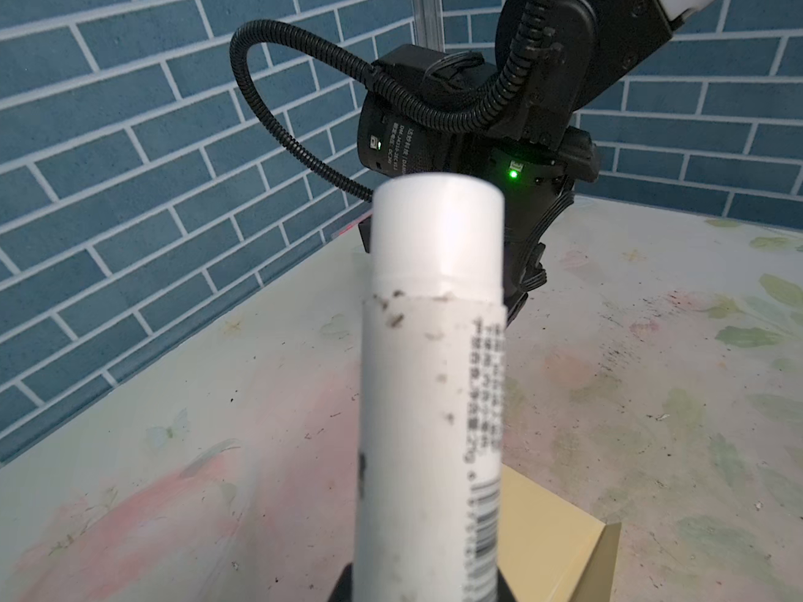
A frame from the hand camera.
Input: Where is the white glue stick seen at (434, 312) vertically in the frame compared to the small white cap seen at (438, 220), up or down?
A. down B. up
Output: A
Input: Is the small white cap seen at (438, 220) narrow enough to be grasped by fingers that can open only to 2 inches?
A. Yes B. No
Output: A
